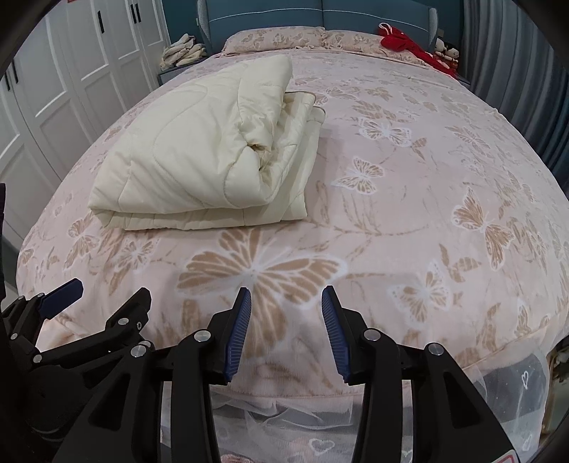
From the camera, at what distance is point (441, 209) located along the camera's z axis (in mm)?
231

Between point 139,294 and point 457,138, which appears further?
point 457,138

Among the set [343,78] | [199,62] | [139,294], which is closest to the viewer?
[139,294]

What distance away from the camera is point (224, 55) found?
1.027 meters

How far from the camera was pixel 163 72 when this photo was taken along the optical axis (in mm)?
1274

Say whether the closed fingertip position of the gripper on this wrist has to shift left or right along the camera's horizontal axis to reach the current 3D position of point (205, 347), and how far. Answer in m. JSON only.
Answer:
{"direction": "left", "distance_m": 0.030}

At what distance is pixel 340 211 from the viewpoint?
0.238m

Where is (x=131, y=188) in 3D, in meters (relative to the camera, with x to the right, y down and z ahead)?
(-0.155, -0.051, 0.177)

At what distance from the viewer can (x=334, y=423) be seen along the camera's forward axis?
0.439 feet

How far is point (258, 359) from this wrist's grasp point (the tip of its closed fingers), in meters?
0.076

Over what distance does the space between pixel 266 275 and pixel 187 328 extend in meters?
0.090

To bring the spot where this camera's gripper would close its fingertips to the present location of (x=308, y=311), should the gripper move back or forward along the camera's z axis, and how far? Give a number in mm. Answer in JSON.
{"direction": "forward", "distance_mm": 50}

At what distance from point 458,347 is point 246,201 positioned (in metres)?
0.237

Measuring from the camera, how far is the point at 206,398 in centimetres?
5.0

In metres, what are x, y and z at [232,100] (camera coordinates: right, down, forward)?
(-0.054, -0.138, 0.185)

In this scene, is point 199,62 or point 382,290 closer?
point 382,290

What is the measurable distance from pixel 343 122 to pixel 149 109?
0.323m

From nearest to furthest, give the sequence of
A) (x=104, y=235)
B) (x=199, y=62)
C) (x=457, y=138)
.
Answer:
(x=104, y=235)
(x=457, y=138)
(x=199, y=62)

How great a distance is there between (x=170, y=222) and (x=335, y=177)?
206mm

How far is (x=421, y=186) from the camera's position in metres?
0.256

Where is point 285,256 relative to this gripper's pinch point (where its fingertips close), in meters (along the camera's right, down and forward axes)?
(-0.002, -0.020, 0.079)

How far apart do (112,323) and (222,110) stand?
19.2 centimetres

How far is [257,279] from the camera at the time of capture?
19.7 centimetres

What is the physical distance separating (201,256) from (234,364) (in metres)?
0.159

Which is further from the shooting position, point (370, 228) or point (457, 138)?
point (457, 138)

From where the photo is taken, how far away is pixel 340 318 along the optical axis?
8.8 centimetres

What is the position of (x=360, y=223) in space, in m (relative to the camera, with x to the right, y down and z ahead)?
(0.079, -0.017, 0.226)
